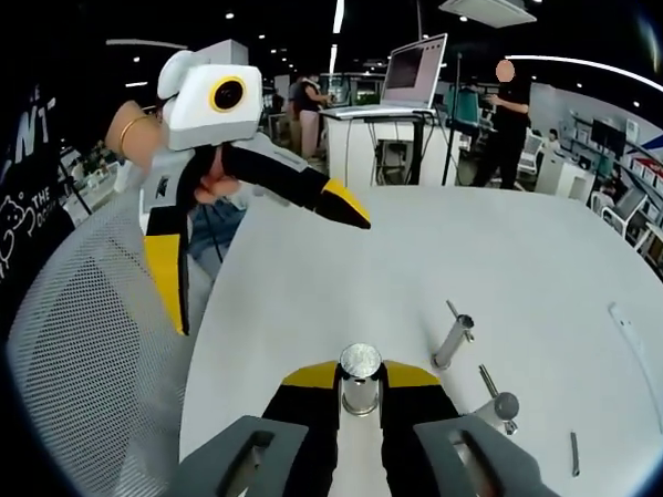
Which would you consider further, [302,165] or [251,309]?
[251,309]

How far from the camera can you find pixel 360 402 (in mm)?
120

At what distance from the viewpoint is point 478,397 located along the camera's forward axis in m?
0.14

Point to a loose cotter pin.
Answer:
(575, 454)

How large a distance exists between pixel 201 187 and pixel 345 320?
185 millimetres

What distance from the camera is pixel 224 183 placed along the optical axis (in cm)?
18.5

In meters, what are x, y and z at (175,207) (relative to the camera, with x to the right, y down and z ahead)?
(-0.089, -0.024, 0.110)

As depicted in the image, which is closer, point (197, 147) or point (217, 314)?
point (197, 147)

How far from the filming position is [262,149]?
174 mm

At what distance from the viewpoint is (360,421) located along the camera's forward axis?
0.14 metres

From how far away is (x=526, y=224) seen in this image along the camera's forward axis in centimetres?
36.3

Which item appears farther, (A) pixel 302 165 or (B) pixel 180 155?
(A) pixel 302 165

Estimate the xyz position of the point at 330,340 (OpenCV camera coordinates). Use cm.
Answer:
(-0.2, 8.3, 20.2)

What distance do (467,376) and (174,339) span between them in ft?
0.99

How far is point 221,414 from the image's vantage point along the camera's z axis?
140 millimetres

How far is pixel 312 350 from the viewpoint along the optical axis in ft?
0.64

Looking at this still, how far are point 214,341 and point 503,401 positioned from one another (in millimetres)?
245

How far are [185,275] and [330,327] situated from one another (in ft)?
0.49
